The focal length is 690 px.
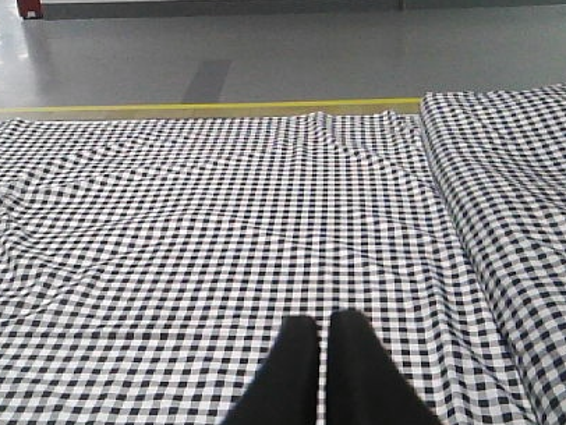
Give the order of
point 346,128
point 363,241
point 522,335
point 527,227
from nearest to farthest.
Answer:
point 522,335 < point 527,227 < point 363,241 < point 346,128

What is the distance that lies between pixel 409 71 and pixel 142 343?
9.230ft

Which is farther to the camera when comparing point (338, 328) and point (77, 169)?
point (77, 169)

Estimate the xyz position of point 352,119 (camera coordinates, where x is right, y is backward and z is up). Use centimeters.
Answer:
(15.2, -148.0, 20.3)

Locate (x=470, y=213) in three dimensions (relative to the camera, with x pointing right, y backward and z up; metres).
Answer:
(0.273, -0.977, -0.003)

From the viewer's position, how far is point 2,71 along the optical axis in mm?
3825

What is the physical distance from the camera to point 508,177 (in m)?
1.030

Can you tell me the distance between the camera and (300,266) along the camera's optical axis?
3.170 ft

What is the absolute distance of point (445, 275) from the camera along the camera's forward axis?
0.923 meters

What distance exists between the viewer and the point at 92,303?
0.926 m

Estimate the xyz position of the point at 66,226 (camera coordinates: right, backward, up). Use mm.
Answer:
(-344, -1124, -22)

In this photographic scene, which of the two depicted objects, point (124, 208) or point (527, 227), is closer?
point (527, 227)

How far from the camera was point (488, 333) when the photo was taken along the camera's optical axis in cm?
80.4

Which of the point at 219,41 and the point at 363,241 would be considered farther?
the point at 219,41

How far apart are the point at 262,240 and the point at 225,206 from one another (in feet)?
0.436

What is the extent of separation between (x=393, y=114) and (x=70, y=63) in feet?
9.350

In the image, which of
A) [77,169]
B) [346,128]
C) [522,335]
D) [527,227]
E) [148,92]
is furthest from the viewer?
[148,92]

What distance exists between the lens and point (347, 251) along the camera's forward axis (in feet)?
3.267

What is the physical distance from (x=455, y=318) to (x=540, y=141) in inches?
17.55

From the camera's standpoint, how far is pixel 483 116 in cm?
125.6

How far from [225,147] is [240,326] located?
0.583 metres

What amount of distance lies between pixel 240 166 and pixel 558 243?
24.41 inches

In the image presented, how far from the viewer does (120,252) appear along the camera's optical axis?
103.7 centimetres
